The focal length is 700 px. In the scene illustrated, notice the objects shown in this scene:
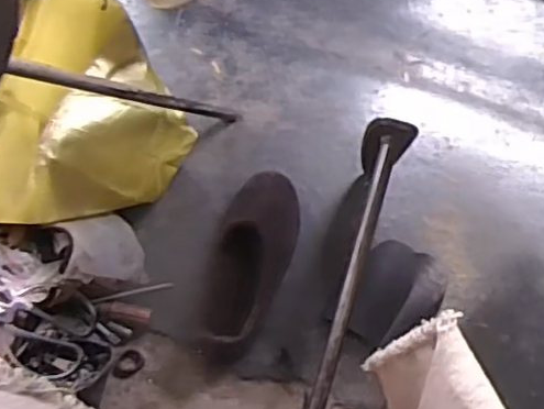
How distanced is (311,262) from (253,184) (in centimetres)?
11.1

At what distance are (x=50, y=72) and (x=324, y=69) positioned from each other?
39.9cm

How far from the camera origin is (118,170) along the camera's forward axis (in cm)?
72.0

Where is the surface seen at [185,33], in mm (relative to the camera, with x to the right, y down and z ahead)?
(-110, -213, 898)

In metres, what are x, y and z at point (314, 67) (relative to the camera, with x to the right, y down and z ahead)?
(0.053, -0.169, 0.891)

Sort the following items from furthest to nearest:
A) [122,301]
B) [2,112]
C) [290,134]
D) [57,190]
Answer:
[290,134]
[122,301]
[57,190]
[2,112]

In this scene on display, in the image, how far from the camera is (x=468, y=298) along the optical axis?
0.790 m

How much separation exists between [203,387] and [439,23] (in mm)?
545

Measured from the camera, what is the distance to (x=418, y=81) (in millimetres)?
900

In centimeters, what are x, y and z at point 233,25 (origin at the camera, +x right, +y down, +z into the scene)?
(-5.0, -22.5, 91.1)

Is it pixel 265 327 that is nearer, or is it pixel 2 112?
pixel 2 112

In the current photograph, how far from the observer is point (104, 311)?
74.7 centimetres

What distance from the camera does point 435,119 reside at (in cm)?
87.5

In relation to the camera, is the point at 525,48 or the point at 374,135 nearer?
the point at 374,135

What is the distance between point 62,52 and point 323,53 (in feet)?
1.187

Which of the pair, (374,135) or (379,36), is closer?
(374,135)

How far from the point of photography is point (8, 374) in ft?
1.260

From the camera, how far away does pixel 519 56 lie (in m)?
0.918

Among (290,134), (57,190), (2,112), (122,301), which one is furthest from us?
(290,134)

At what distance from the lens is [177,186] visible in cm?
81.9

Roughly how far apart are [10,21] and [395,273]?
0.495 meters

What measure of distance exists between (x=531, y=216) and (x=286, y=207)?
0.951 ft

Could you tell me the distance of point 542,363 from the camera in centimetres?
77.3
